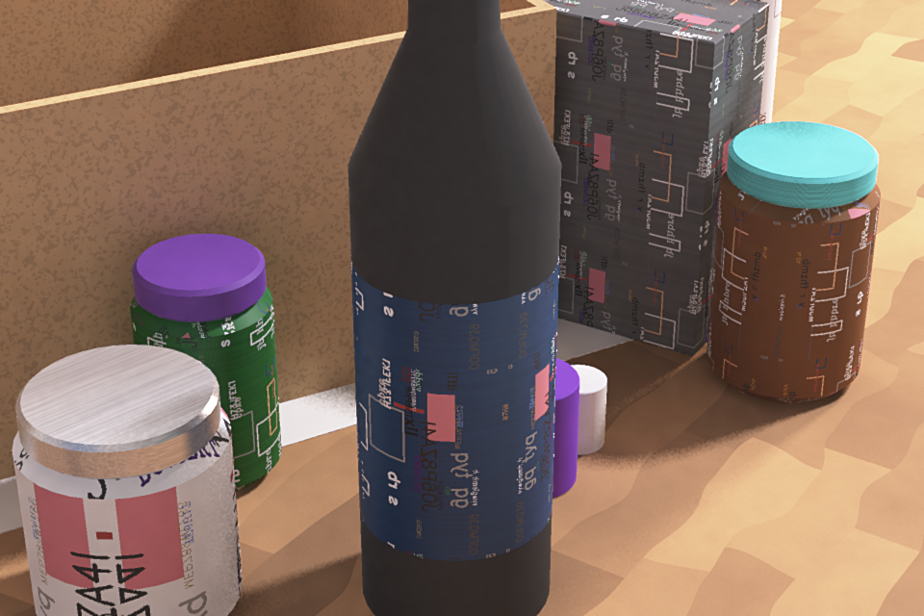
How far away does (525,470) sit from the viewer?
677 millimetres

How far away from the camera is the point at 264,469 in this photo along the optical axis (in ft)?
2.600

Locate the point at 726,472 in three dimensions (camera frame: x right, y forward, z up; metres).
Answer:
(0.117, 0.807, -0.073)

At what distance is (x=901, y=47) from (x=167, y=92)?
2.199 ft

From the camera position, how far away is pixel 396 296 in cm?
63.6

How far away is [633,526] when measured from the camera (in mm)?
771

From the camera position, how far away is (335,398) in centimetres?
86.0

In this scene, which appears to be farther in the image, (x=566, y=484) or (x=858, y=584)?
(x=566, y=484)

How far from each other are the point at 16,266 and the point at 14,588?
5.26 inches

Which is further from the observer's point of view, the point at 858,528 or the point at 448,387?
the point at 858,528

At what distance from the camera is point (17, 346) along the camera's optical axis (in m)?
0.777

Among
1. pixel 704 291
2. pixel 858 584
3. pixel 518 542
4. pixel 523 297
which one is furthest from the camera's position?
pixel 704 291

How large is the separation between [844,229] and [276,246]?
0.834ft

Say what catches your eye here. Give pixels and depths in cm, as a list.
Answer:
- jar [127,486]: 65.6 cm

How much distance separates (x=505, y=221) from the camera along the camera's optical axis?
62.0 centimetres

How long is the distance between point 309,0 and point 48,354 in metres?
0.368

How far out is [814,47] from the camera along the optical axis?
49.87 inches

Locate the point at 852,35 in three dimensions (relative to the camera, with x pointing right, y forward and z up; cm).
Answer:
(27.7, 128.8, 19.3)
